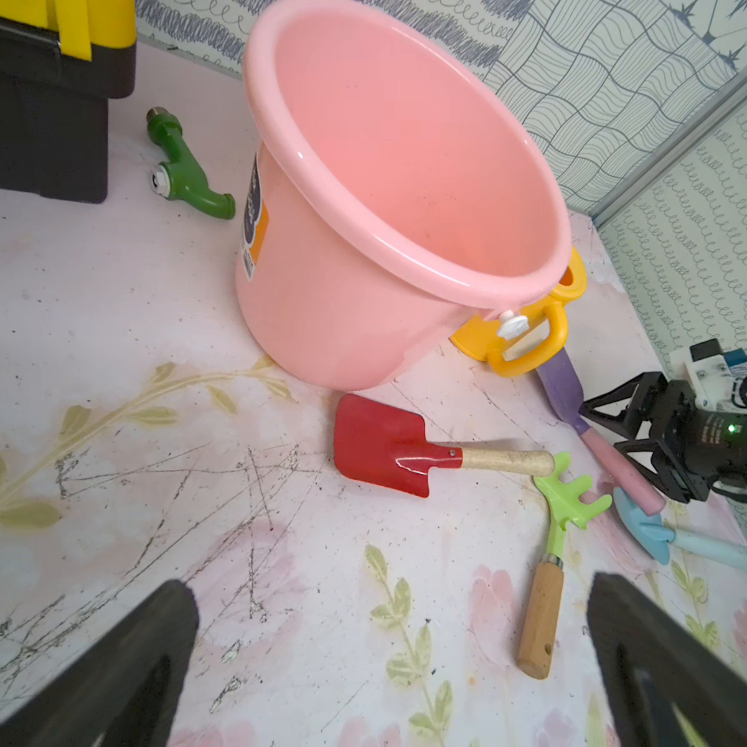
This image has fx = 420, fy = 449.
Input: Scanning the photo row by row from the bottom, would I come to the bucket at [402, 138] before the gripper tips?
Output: No
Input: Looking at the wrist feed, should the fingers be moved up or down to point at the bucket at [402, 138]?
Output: Up
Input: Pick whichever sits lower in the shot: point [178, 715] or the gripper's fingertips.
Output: Point [178, 715]
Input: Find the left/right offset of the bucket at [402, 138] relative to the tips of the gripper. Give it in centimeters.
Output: Right: 0.8 cm
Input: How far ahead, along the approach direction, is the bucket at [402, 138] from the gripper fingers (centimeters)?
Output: 31.7 cm
